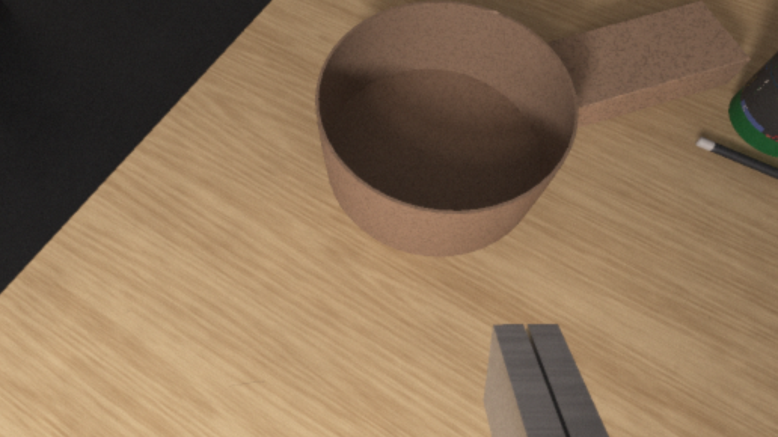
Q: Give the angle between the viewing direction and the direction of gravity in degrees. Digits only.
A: 25
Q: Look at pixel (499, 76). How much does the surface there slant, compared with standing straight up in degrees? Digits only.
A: 3
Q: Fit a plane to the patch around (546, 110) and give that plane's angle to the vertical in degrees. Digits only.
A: 2
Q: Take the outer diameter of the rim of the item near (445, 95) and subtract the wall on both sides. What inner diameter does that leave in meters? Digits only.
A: 0.15
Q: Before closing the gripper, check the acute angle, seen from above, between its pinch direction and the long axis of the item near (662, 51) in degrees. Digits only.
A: 18
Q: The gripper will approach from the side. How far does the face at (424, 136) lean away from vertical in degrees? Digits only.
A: 90
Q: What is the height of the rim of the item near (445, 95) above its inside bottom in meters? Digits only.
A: 0.06
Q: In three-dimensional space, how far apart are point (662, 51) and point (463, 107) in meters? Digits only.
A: 0.15
